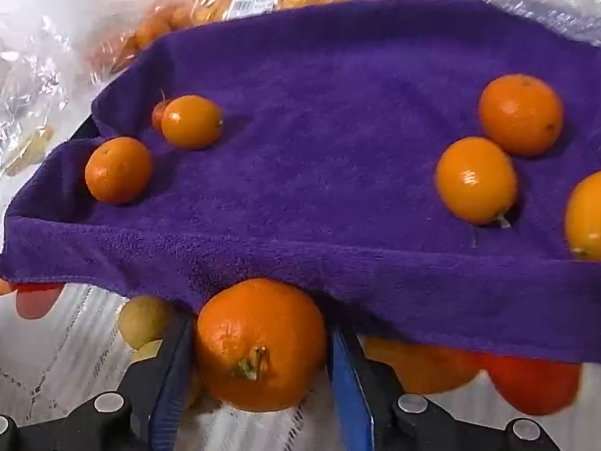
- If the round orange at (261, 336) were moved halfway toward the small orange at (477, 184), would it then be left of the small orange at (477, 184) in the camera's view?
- Yes.
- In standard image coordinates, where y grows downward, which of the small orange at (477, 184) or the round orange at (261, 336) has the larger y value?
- The round orange.
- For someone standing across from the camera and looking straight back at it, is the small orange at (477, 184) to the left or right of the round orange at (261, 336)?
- Left.
